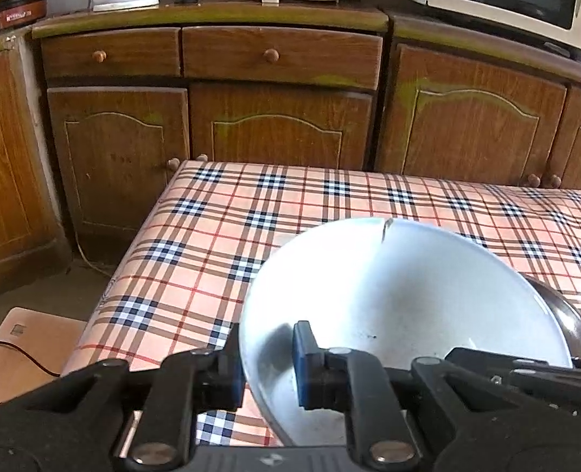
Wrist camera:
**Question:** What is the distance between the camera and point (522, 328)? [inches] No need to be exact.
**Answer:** 6

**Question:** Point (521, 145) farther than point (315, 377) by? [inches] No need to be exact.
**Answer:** 25

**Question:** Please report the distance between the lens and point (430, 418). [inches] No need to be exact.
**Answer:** 3

